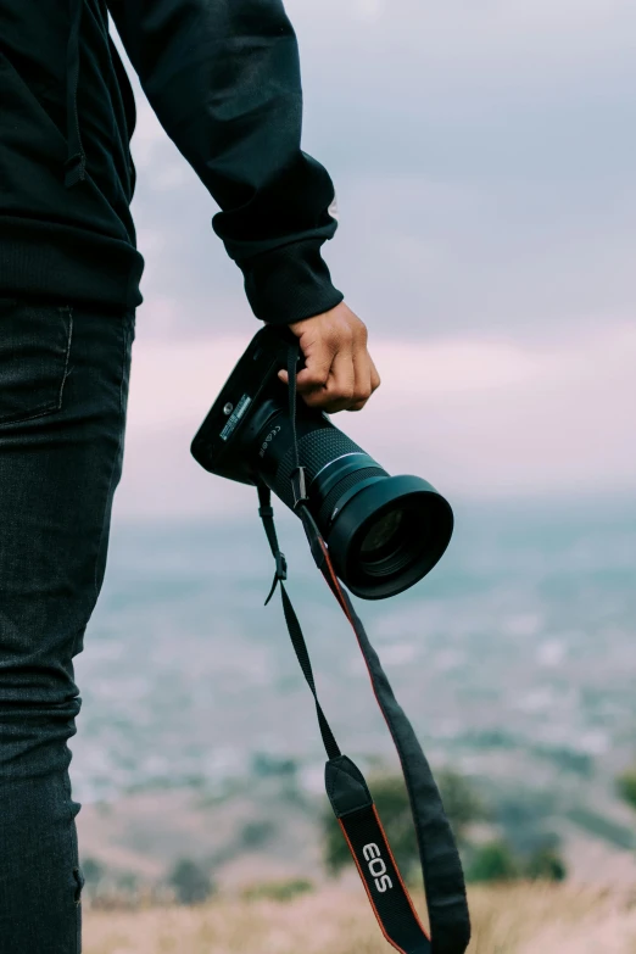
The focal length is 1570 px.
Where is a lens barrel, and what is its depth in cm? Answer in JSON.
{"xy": [353, 501], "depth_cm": 129.9}
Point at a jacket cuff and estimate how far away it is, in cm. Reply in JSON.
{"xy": [289, 283], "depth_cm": 127.7}
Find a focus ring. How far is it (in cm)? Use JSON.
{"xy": [312, 457], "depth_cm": 134.4}
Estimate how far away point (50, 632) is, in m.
1.16
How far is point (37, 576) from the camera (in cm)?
115.1
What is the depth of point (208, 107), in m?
1.23
